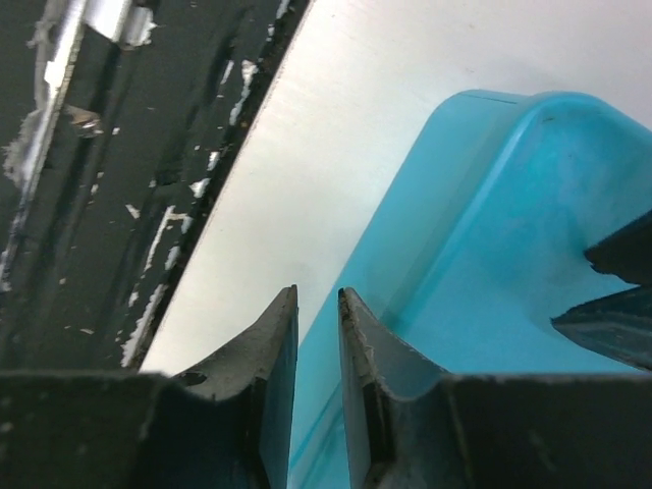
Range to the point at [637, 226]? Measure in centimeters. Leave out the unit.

12.6

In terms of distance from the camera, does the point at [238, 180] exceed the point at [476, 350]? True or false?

true

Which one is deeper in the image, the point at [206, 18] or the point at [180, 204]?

point at [180, 204]

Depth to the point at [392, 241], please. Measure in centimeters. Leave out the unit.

16.5

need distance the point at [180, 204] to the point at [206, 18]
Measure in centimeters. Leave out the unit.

7.0

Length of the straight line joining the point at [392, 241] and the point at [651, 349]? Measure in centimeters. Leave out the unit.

8.3

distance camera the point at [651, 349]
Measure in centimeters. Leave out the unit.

11.3

